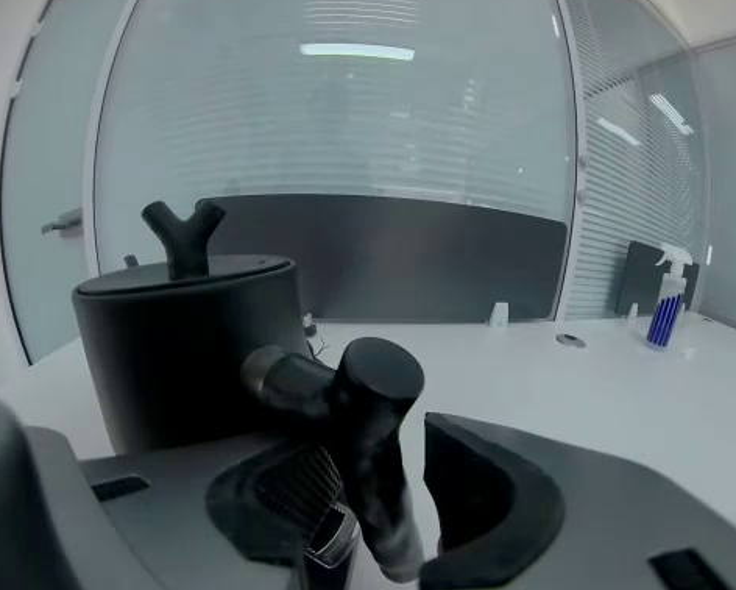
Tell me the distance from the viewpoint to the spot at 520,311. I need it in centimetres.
48.7cm
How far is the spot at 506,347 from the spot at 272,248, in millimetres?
483mm
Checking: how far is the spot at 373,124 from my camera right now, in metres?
0.407m
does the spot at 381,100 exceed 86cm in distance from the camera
No
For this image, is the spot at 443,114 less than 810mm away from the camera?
Yes
